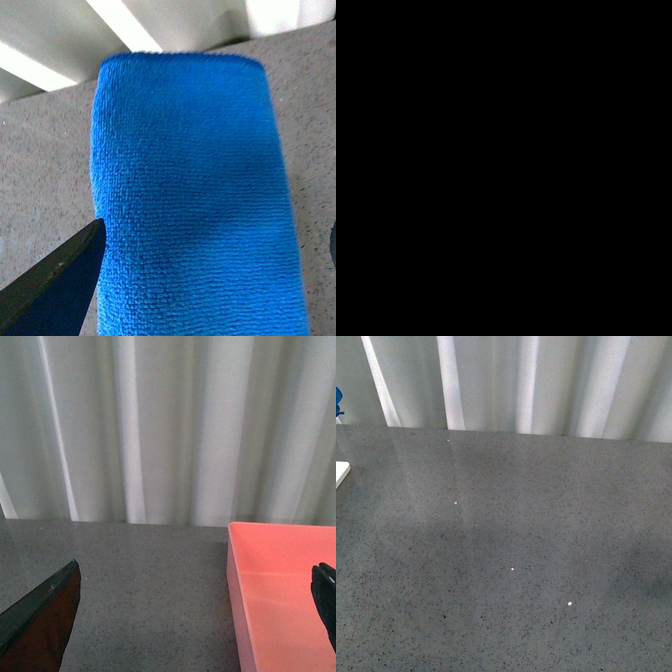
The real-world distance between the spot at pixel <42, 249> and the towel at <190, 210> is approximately 0.286 meters.
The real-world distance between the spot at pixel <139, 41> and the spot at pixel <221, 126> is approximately 0.206 meters.
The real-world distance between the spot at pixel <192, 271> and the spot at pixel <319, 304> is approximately 0.165 meters.
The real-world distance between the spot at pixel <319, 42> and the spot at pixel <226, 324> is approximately 0.279 meters.
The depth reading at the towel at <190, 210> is 0.135 meters.
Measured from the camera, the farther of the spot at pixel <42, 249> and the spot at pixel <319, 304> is the spot at pixel <42, 249>.
